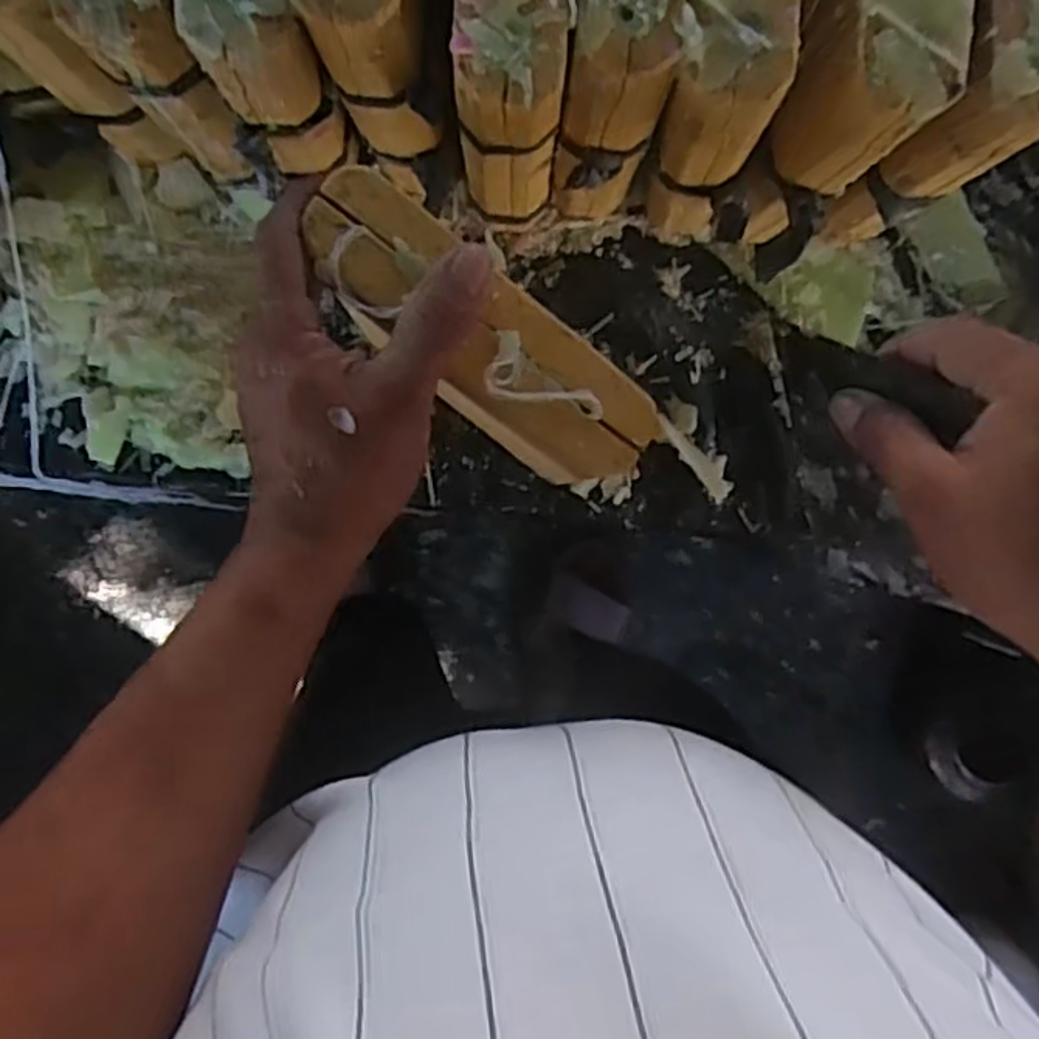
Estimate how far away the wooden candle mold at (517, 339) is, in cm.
37.2
